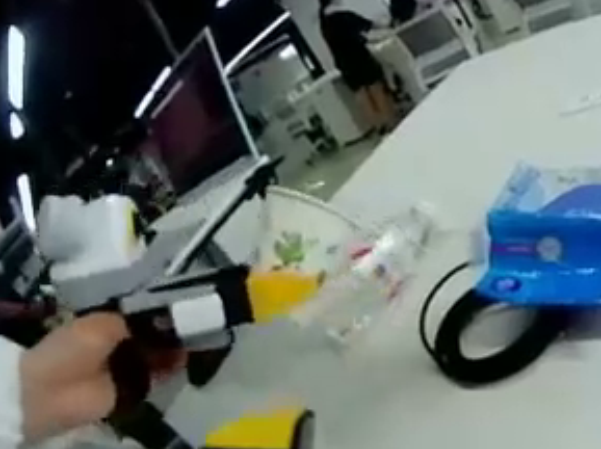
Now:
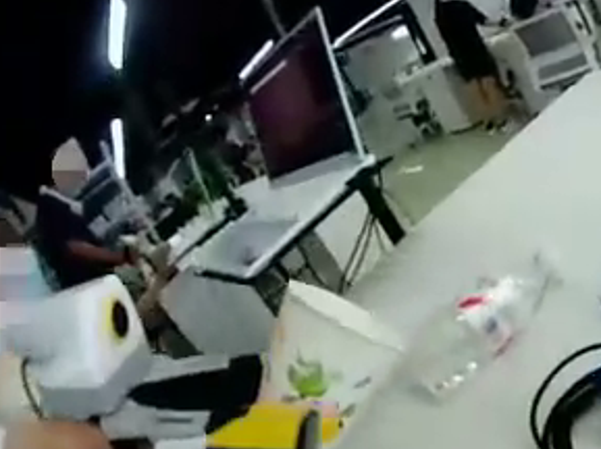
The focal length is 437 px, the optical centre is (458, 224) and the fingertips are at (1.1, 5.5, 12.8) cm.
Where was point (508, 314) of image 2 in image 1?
[395, 261]
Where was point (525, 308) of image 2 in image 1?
[409, 254]
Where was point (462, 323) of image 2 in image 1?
[355, 273]
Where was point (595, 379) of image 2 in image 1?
[473, 291]
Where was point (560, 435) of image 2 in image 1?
[449, 343]
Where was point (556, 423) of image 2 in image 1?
[445, 334]
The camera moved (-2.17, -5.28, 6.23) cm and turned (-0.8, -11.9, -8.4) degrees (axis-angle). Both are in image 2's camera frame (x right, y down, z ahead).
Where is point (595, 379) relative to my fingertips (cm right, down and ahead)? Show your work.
Match in image 1: (473, 291)
Lens distortion: too large to triangulate
Depth ≈ 29.5 cm
Right of the camera ≈ 10.1 cm
Down from the camera ≈ 11.4 cm
From the fingertips = (right, down, depth) - fingertips = (10.1, 11.4, 29.5) - (1.1, 5.5, 12.8) = (9.0, 5.9, 16.7) cm
Between the fingers? no
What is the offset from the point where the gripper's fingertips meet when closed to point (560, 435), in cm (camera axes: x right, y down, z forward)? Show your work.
Match in image 1: (449, 343)
Lens distortion: too large to triangulate
Depth ≈ 26.5 cm
Right of the camera ≈ 6.9 cm
Down from the camera ≈ 14.3 cm
From the fingertips = (right, down, depth) - fingertips = (6.9, 14.3, 26.5) - (1.1, 5.5, 12.8) = (5.8, 8.8, 13.7) cm
Between the fingers? no
